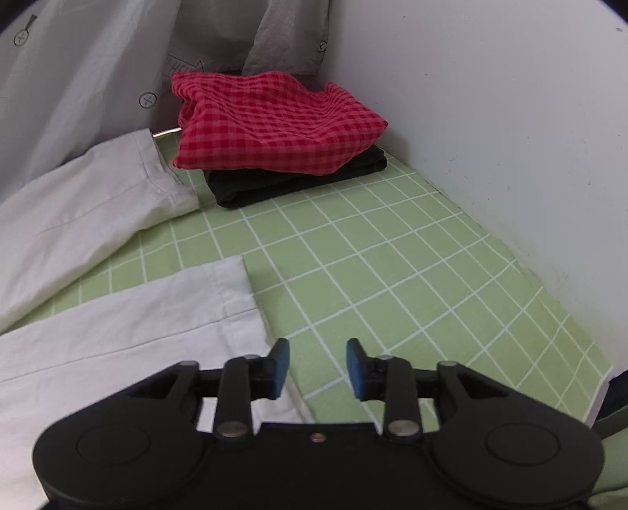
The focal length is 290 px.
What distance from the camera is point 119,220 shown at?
10.54 inches

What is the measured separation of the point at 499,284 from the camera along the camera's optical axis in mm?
257

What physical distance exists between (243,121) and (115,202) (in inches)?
7.72

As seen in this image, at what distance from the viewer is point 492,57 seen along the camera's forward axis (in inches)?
7.88

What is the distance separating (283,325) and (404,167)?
11.72 inches

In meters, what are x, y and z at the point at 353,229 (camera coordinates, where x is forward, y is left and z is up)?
(0.289, -0.033, 0.042)

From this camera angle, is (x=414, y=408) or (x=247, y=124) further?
(x=247, y=124)

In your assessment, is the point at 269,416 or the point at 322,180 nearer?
the point at 269,416

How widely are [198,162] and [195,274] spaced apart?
0.373 feet

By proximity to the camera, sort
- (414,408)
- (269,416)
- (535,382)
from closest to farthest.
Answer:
(414,408) < (269,416) < (535,382)

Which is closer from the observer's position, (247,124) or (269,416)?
(269,416)

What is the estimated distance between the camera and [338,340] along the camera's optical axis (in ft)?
0.685

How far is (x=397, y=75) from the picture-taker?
1.067 feet

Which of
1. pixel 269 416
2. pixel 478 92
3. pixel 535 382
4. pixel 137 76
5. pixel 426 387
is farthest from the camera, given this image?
pixel 137 76

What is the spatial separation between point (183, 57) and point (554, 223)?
1.900ft

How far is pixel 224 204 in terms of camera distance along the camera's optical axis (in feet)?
0.953

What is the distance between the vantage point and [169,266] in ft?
0.788

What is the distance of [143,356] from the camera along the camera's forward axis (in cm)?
18.3

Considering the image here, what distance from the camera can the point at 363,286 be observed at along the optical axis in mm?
243

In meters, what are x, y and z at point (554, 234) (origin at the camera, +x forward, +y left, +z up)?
(0.227, -0.242, 0.038)

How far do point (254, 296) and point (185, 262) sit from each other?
3.03 inches

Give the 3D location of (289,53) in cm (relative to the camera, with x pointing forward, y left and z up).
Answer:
(39.0, 5.3, 37.0)

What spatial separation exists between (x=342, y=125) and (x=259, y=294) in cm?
20.7
